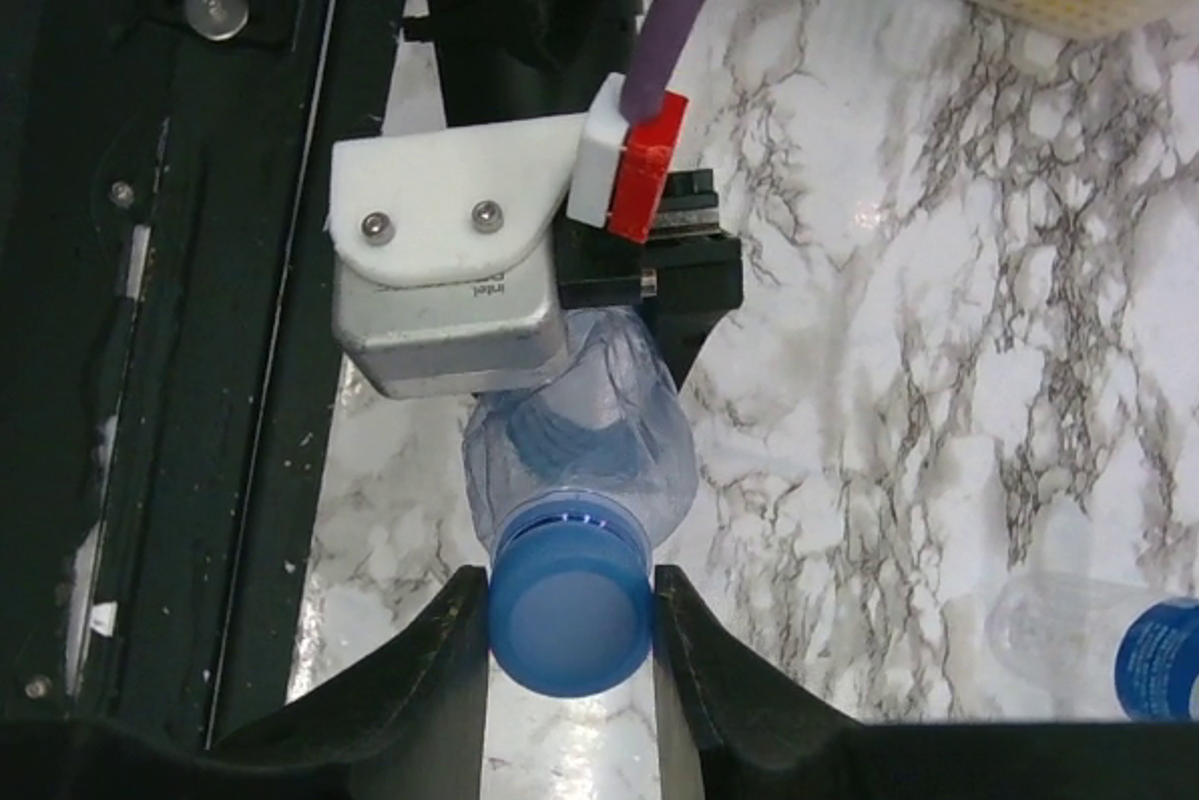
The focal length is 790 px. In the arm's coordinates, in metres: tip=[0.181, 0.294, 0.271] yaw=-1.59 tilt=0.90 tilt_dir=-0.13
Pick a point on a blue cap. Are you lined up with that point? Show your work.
Blue cap: pixel (571, 597)
Going straight down, the gripper lands at: (573, 584)
Offset right in the image ~ -0.001 m
Offset up in the image ~ -0.001 m
Image right, in the arm's axes = (cos(yaw), sin(yaw)) = (cos(-1.59), sin(-1.59)) = (-0.019, -1.000)
Image up, in the arm's axes = (-sin(yaw), cos(yaw)) = (1.000, -0.019)
Move = offset right * image right + offset up * image up = -0.001 * (-0.019, -1.000) + (-0.001) * (1.000, -0.019) = (-0.001, 0.001) m
Target = tip + move = (0.181, 0.294) + (-0.001, 0.001) = (0.180, 0.295) m
Distance to move = sqrt((-0.001)**2 + 0.001**2) = 0.001 m
Lined up (within 0.02 m)? 0.001 < 0.02, so yes
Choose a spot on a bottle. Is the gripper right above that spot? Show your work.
Bottle: pixel (581, 461)
Going straight down, the gripper lands at: (573, 584)
Offset right in the image ~ 0.006 m
Offset up in the image ~ 0.025 m
Image right, in the arm's axes = (cos(yaw), sin(yaw)) = (cos(-1.59), sin(-1.59)) = (-0.019, -1.000)
Image up, in the arm's axes = (-sin(yaw), cos(yaw)) = (1.000, -0.019)
Move = offset right * image right + offset up * image up = 0.006 * (-0.019, -1.000) + 0.025 * (1.000, -0.019) = (0.025, -0.006) m
Target = tip + move = (0.181, 0.294) + (0.025, -0.006) = (0.206, 0.288) m
Distance to move = sqrt(0.025**2 + (-0.006)**2) = 0.026 m
Lined up (within 0.02 m)? 0.026 >= 0.02, so no
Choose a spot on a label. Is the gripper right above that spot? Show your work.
Label: pixel (1177, 668)
Going straight down, the gripper lands at: (573, 584)
Offset right in the image ~ 0.255 m
Offset up in the image ~ -0.055 m
Image right, in the arm's axes = (cos(yaw), sin(yaw)) = (cos(-1.59), sin(-1.59)) = (-0.019, -1.000)
Image up, in the arm's axes = (-sin(yaw), cos(yaw)) = (1.000, -0.019)
Move = offset right * image right + offset up * image up = 0.255 * (-0.019, -1.000) + (-0.055) * (1.000, -0.019) = (-0.060, -0.254) m
Target = tip + move = (0.181, 0.294) + (-0.060, -0.254) = (0.121, 0.040) m
Distance to move = sqrt((-0.060)**2 + (-0.254)**2) = 0.261 m
Lined up (within 0.02 m)? 0.261 >= 0.02, so no
